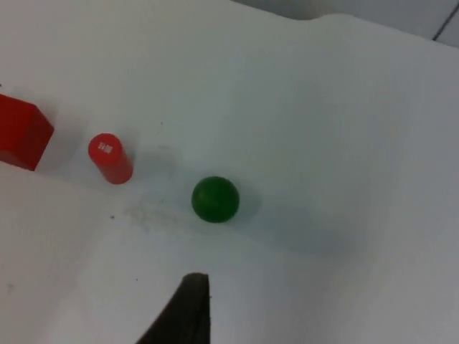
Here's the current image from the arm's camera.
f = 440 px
Q: Tell me the distance from the viewpoint to the cube near (21, 132). Report lengths in centimetres.
A: 38.7
Q: How broad is the ball near (215, 200) in centimetres?
A: 4.3
